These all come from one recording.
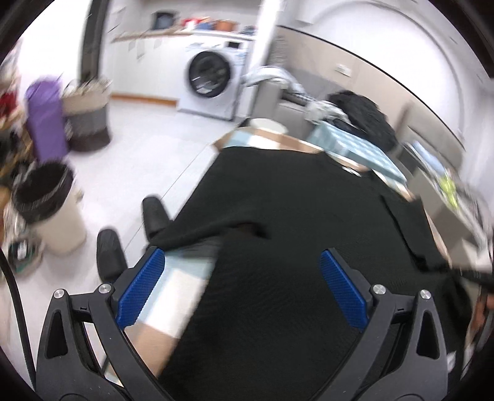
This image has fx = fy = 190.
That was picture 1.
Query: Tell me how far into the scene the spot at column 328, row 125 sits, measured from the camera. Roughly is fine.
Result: 1.4 metres
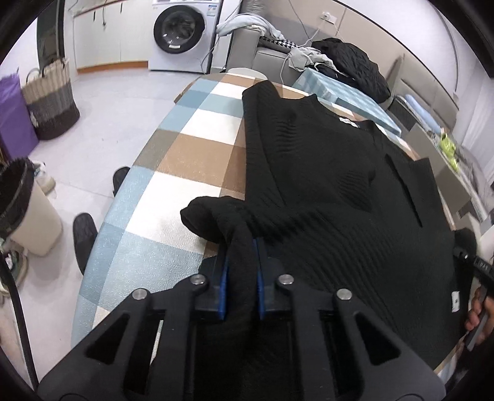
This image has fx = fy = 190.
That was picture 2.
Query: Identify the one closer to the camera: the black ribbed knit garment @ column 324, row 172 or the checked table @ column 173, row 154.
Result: the checked table
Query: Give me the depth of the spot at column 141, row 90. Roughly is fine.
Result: 1.3 metres
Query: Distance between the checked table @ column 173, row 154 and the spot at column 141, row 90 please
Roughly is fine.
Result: 1.5 metres
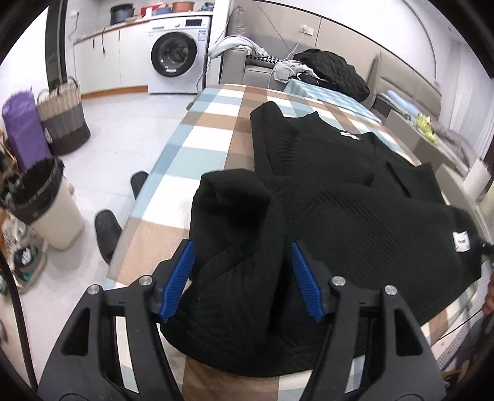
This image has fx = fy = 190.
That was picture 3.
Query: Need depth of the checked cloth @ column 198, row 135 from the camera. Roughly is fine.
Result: 0.3 metres
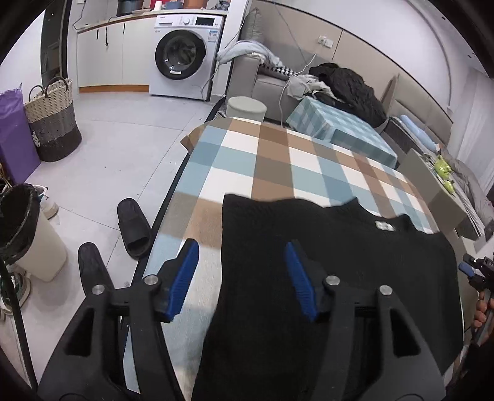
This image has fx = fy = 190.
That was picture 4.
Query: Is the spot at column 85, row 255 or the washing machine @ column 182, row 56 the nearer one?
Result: the spot at column 85, row 255
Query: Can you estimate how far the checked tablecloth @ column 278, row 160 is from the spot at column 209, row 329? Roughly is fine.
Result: 0.3 metres
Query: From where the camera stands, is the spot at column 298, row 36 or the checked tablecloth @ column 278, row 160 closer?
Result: the checked tablecloth @ column 278, row 160
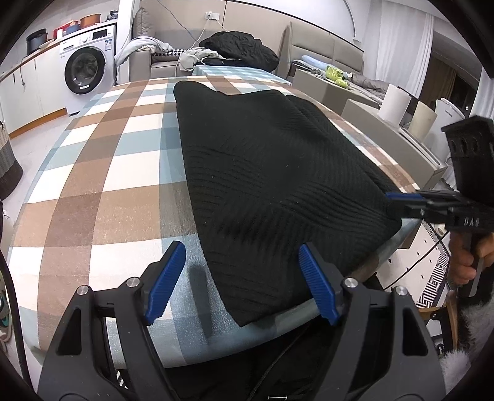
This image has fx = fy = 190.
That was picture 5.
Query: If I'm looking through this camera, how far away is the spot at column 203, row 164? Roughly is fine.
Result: 0.2 metres
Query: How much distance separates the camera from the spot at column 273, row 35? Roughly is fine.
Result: 2.2 metres
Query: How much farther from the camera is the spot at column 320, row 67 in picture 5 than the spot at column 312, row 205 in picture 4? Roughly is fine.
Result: 1.9 metres
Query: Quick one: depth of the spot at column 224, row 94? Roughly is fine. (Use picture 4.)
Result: 1.7 metres
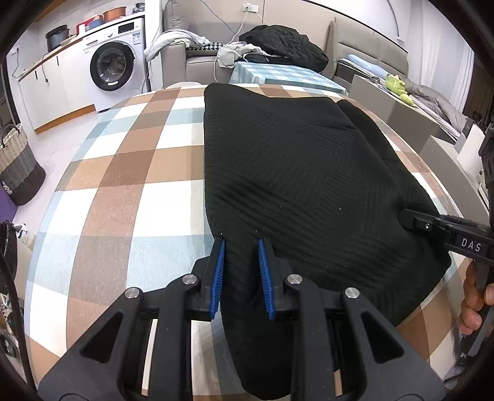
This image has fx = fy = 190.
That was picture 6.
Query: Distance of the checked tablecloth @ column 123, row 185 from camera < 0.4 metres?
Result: yes
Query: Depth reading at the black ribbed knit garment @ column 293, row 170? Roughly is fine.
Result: 0.2 metres
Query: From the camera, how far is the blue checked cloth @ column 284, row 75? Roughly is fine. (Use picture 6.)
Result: 1.0 metres
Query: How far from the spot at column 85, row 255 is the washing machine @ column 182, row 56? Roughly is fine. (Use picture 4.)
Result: 1.8 metres
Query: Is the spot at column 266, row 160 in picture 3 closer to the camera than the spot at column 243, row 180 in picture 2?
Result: no
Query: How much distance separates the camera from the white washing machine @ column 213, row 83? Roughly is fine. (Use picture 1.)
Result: 1.8 metres
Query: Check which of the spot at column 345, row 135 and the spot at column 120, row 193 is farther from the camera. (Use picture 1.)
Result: the spot at column 345, row 135
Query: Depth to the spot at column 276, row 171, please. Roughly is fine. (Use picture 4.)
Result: 0.3 metres
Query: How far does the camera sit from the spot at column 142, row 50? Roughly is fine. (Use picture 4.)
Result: 1.4 metres
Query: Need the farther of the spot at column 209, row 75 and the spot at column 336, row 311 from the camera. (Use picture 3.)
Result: the spot at column 209, row 75
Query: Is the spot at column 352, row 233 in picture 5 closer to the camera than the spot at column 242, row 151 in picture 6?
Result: yes
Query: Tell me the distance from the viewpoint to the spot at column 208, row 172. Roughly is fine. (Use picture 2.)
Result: 0.2 metres
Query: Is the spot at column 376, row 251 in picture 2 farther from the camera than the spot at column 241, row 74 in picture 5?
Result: no
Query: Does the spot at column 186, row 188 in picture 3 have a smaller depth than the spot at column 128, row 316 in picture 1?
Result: no
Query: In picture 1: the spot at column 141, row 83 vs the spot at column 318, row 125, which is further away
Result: the spot at column 141, row 83
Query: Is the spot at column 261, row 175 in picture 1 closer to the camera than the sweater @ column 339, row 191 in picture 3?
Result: no
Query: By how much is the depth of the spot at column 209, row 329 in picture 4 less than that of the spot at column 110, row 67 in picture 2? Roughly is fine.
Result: 1.4 metres
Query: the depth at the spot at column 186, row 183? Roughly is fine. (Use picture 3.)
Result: 0.2 metres
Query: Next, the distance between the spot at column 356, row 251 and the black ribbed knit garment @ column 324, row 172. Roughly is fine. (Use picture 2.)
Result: 0.1 metres
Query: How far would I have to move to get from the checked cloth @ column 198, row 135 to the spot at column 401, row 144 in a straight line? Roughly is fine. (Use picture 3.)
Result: 0.7 metres
